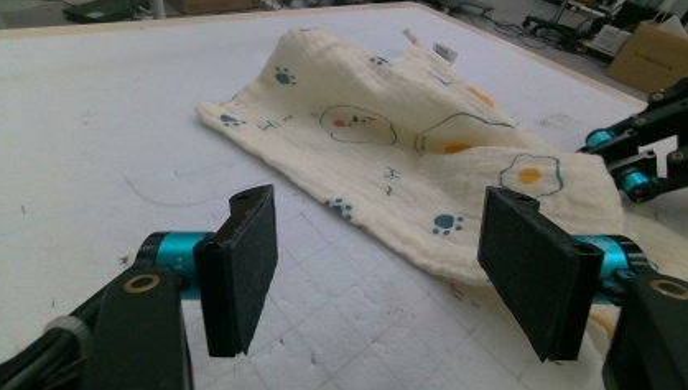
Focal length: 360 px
sensor-to-pixel 43,167 distance (metres)	0.178
point-to-point distance pixel 580,188–pixel 43,167 (metres)	0.266
distance camera to pixel 580,188 (metres)	0.171
